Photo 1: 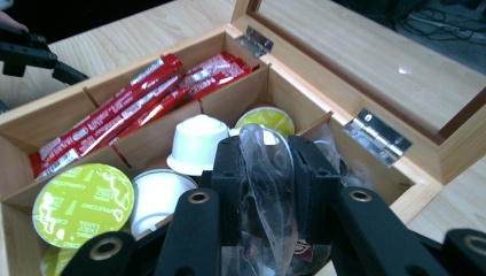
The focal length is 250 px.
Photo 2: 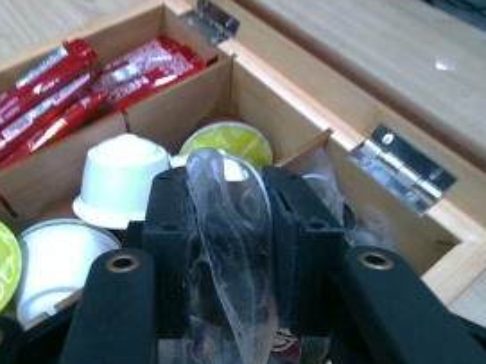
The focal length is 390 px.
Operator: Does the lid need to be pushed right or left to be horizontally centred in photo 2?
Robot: left
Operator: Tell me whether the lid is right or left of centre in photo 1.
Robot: right
